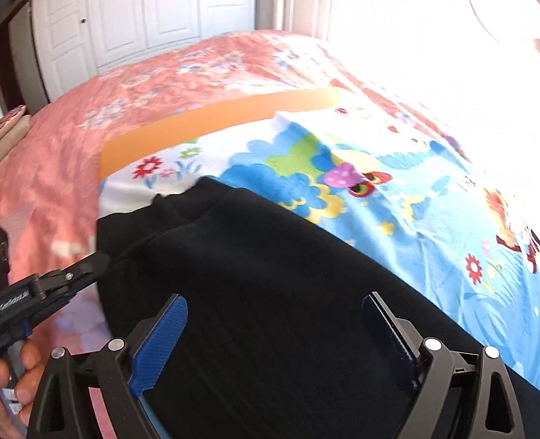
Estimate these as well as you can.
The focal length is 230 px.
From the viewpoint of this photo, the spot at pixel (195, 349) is 14.0 centimeters away.
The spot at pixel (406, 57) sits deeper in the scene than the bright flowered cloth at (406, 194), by 32.7 centimeters.
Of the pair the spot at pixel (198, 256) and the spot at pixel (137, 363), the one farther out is the spot at pixel (198, 256).
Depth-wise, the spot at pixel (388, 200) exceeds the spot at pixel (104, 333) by 9.3 centimeters.
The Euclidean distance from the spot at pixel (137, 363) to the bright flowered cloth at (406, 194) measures 32.2 centimeters.
